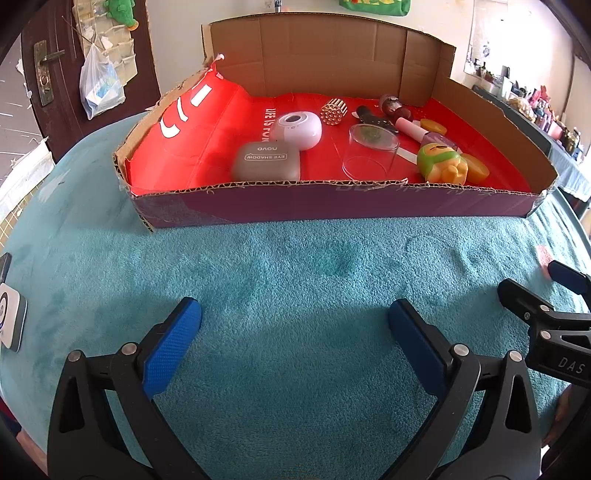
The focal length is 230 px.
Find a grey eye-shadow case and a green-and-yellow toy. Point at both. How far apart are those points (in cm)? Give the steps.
Grey eye-shadow case: pixel (267, 161), depth: about 15.0 cm
Green-and-yellow toy: pixel (441, 164), depth: about 14.1 cm
Difference in the image plane: about 13.1 cm
Depth difference = 15.0 - 14.1 = 0.9 cm
Straight-line distance = sqrt(difference in the image plane^2 + depth difference^2) = sqrt(13.1^2 + 0.9^2) = 13.1 cm
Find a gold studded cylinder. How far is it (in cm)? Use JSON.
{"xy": [333, 107], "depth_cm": 21.2}
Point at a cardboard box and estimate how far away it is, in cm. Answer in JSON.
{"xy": [332, 207], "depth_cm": 12.8}
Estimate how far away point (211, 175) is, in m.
0.160
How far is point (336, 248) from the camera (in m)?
0.131
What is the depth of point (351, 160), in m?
0.180
